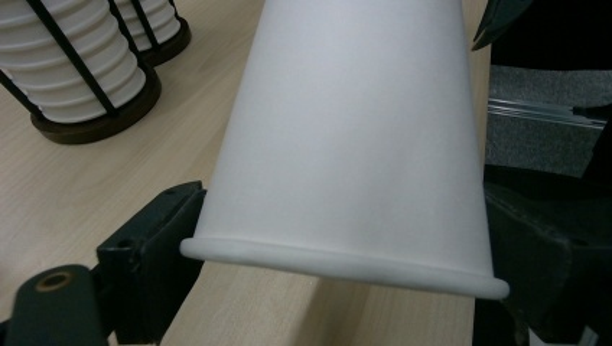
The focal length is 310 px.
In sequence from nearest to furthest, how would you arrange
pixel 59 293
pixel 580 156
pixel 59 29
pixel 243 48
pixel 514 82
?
pixel 59 293 < pixel 59 29 < pixel 243 48 < pixel 580 156 < pixel 514 82

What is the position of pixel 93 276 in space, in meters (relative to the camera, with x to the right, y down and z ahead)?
(-0.043, 0.021, 0.063)

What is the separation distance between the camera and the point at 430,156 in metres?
0.065

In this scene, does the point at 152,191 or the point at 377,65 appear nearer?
the point at 377,65

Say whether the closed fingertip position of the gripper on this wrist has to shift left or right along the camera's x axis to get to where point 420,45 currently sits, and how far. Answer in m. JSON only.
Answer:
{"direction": "right", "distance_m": 0.018}

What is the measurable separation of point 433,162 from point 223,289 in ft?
0.455

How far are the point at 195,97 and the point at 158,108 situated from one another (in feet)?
0.110

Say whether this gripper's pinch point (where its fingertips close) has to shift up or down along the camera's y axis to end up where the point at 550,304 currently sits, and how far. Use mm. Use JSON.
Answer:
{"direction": "down", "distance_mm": 19}

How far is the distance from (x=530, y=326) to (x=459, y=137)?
0.043 m

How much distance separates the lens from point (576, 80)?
114.3 centimetres

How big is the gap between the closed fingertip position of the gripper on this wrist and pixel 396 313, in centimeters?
7.8

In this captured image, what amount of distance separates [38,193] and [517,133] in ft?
3.899

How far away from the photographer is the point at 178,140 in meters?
0.243

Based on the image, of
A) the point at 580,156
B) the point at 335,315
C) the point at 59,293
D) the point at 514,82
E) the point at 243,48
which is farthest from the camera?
the point at 514,82

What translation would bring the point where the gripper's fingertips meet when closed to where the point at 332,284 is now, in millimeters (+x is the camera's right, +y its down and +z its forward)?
(4, 50, 49)

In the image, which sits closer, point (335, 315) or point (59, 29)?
point (335, 315)

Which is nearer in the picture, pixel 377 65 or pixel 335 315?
pixel 377 65

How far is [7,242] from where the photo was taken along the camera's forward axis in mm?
198

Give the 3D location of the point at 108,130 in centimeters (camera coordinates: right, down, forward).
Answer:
(-15.9, -3.5, 25.0)

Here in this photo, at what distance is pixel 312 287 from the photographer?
6.37 inches

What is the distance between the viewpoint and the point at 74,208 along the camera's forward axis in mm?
210

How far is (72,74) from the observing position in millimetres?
221

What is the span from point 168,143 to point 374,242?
225mm

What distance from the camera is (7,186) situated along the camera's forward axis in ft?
0.755

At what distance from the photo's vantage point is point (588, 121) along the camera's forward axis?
101.3cm

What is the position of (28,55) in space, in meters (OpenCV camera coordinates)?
(-0.184, -0.078, 0.206)

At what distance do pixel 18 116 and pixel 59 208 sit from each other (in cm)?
14.6
